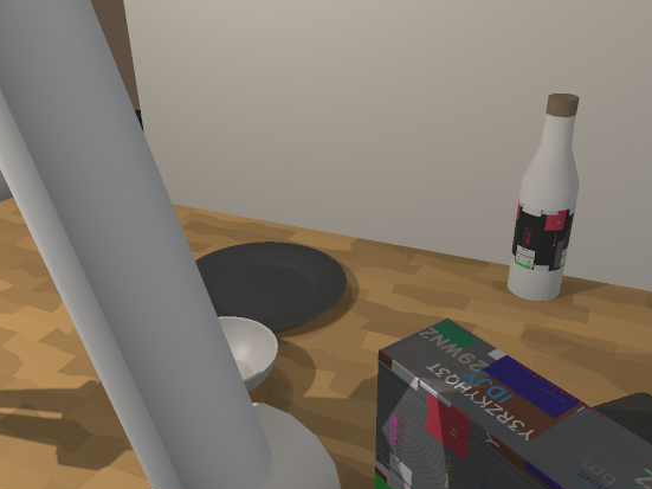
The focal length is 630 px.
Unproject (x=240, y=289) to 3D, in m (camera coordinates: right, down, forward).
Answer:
(-0.105, 0.055, 0.771)

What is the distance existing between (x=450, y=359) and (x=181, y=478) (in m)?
0.183

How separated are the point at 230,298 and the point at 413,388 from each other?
405 millimetres

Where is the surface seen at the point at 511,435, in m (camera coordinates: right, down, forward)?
(0.098, 0.101, 0.337)

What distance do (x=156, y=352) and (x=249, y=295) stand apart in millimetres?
490

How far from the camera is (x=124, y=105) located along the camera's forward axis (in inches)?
10.37

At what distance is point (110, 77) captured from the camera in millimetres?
258

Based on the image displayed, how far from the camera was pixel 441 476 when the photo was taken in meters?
0.386

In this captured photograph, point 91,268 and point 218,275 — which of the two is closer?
point 91,268

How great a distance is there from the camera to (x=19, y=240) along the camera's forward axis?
909 mm

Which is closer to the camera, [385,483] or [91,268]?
[91,268]

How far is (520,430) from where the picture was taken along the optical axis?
0.340 m

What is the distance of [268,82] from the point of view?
1.211m

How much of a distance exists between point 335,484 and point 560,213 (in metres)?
0.464

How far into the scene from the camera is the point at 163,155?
4.583 feet

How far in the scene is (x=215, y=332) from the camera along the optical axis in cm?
29.3
